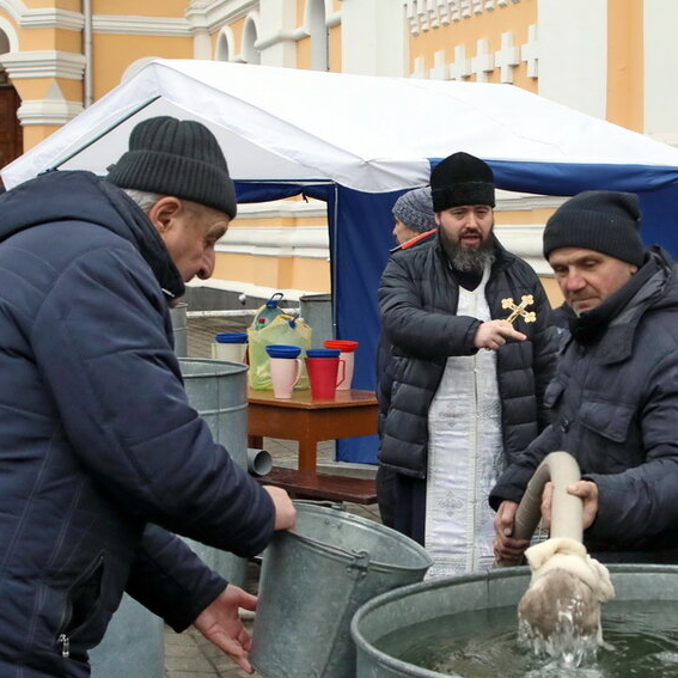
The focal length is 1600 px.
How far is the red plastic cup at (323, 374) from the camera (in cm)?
771.1
